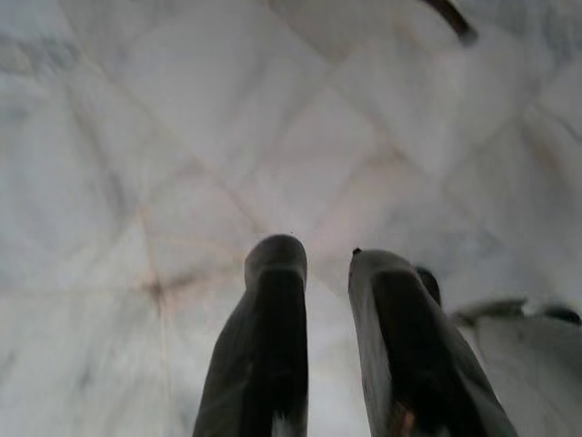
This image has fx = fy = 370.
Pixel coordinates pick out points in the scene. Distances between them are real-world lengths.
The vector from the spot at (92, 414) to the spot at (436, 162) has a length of 755mm.
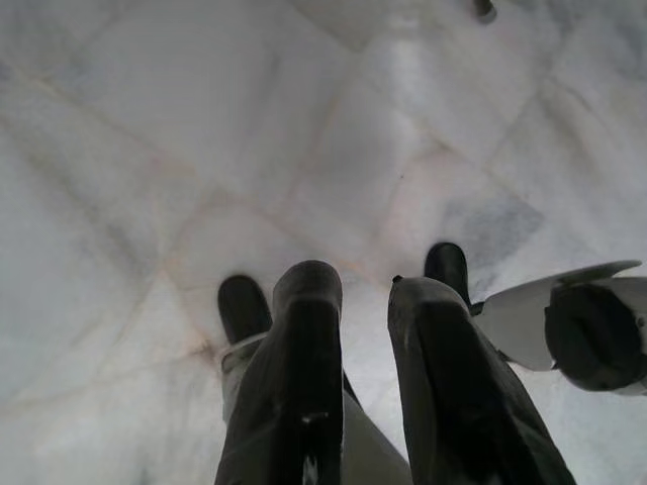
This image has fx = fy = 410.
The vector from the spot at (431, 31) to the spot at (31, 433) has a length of 864mm.
